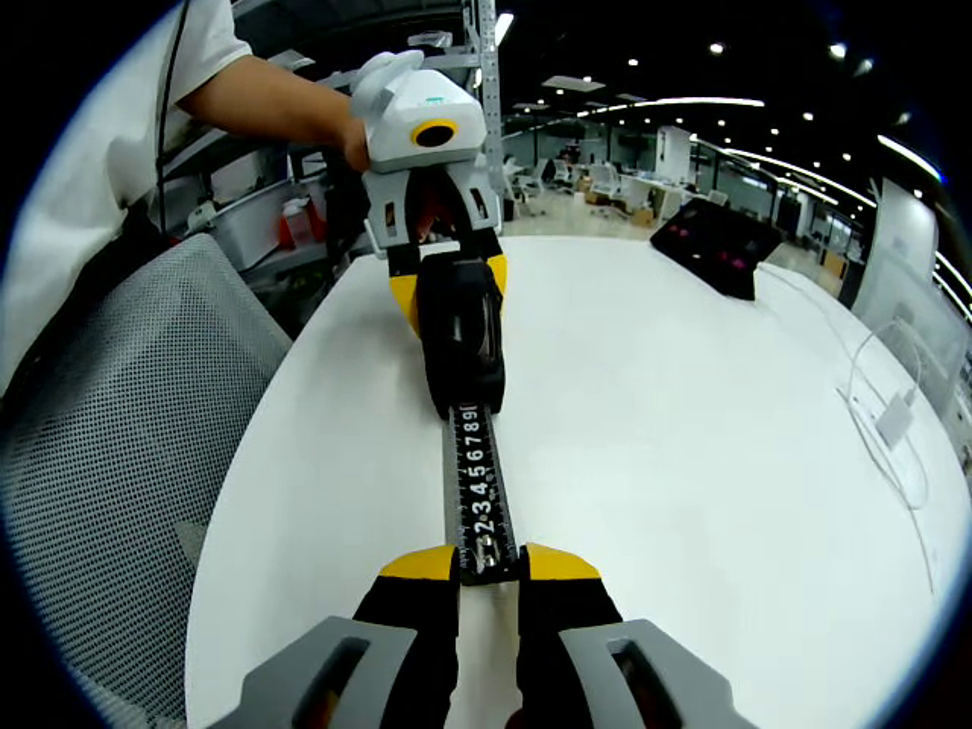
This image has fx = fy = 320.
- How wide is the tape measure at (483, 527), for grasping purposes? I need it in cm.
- Approx. 2.2 cm.
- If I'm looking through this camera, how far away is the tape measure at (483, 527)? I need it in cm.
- Approx. 12.1 cm.
